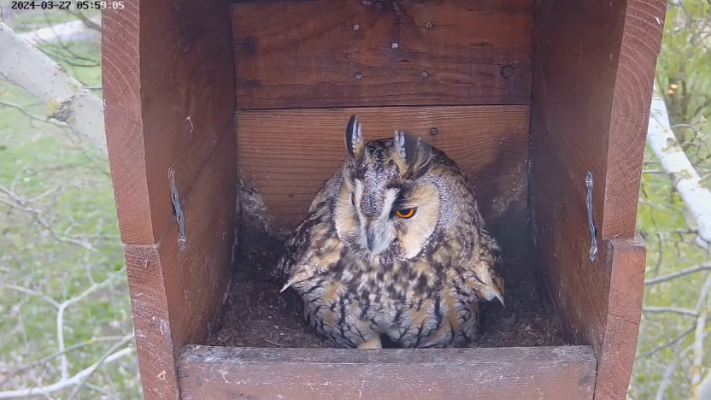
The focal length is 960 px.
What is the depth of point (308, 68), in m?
1.036
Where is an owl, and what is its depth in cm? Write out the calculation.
Pixel: (393, 249)
Edge pixels: (354, 115), (407, 346)
Apparent size = sqrt((407 - 354)**2 + (346 - 115)**2) = 237 px
Actual size ~ 23.0 cm
Distance from the camera = focal length * actual size / apparent size = 960 * 23.0 / 237 = 93.2 cm
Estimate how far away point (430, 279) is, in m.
0.933
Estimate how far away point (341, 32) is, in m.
1.021
